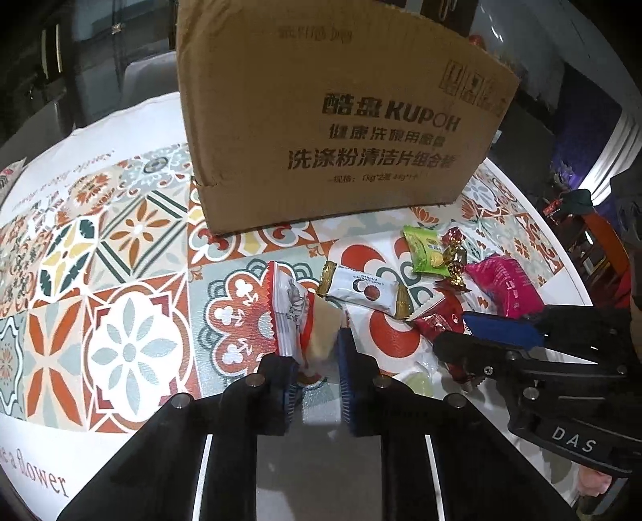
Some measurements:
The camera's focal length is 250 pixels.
Does the spot at pixel 196,403 appear closer to the camera than the spot at pixel 432,352 in this picture? Yes or no? -> yes
So how far away from us is the spot at pixel 453,256 in this picture? (in m) A rough figure will do. Tell me briefly. -> Close to 0.16m.
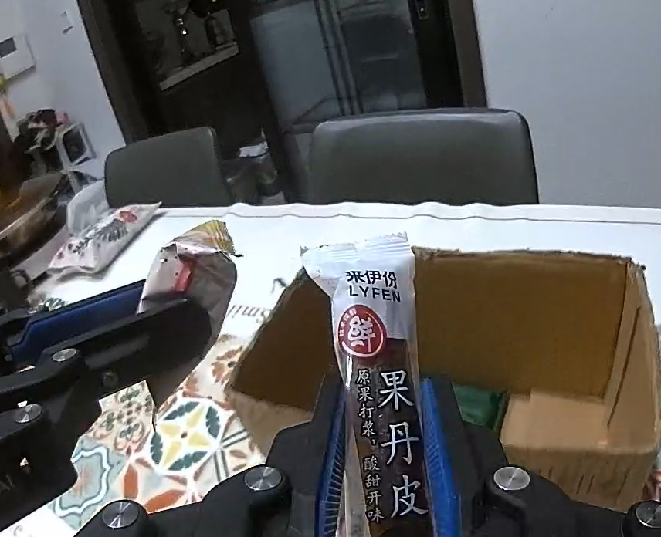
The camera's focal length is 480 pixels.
Does the spot at pixel 331,532 appear closer to the camera than the spot at pixel 44,70 in this picture? Yes or no? -> yes
So how far away from us is the spot at pixel 109,75 in this picture? (in m) A rough figure will do. Tell me briefly. -> Close to 1.81m.
